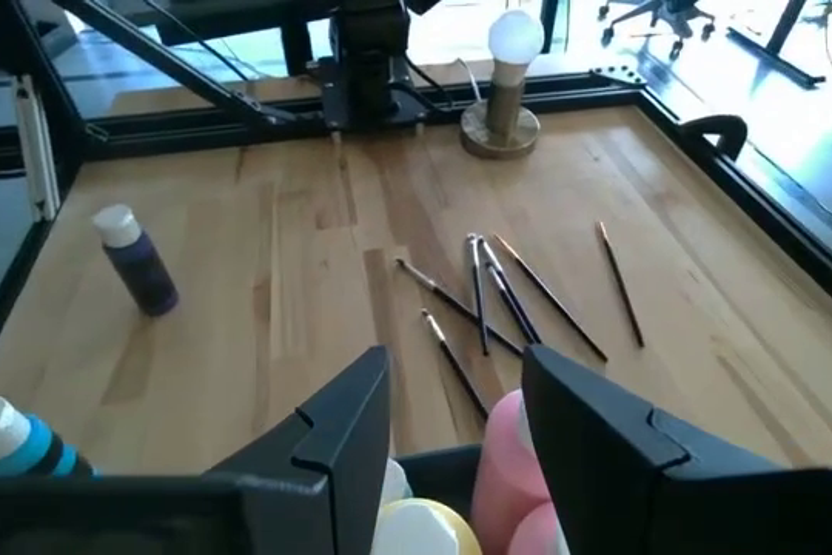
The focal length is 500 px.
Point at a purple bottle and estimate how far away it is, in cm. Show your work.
Location: (128, 247)
Edge pixels: (117, 271), (155, 248)
Size in pixels = √((155 - 117)² + (271 - 248)²) = 44 px
Actual size ≈ 3.4 cm
Distance = focal length · actual size / size in pixels = 500 · 3.4 / 44 = 38.6 cm
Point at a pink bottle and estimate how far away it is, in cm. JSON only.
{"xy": [509, 487], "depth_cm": 19.9}
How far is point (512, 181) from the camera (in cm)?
56.4
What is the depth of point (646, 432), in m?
0.067
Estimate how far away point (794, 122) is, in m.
2.280
